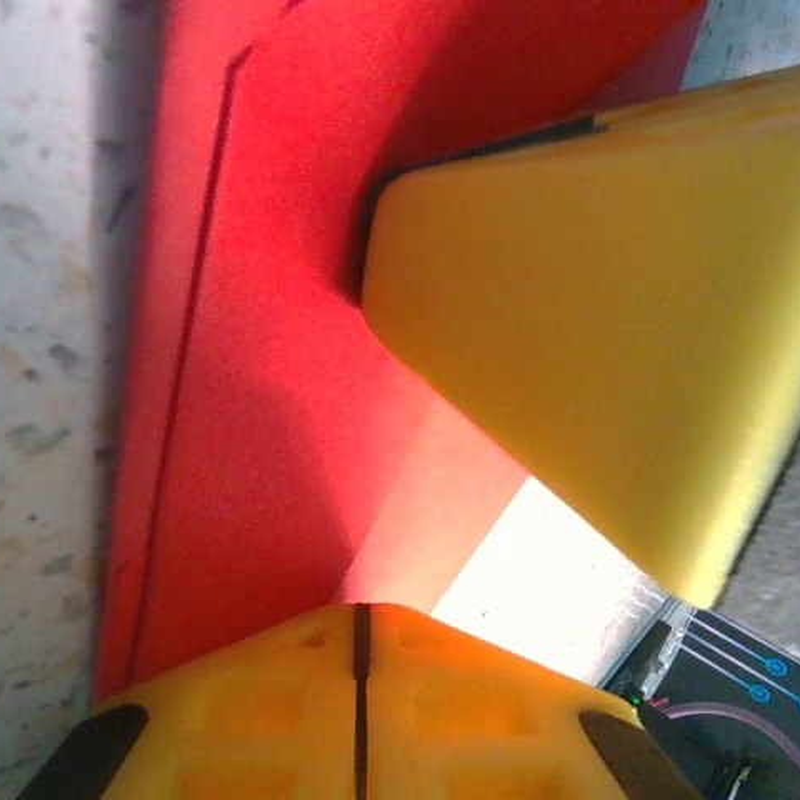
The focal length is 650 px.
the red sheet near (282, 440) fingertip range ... 41 mm.
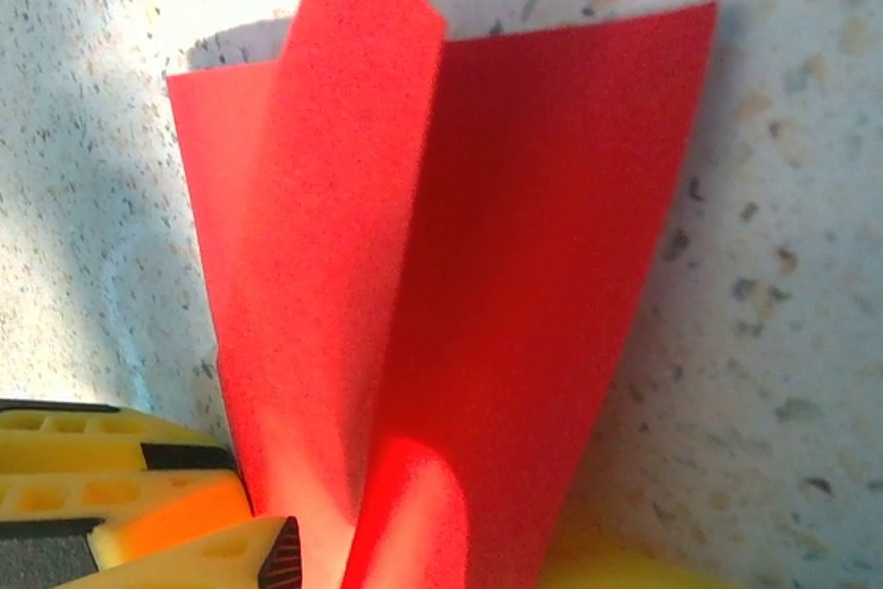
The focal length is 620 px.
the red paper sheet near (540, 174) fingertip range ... 58 mm.
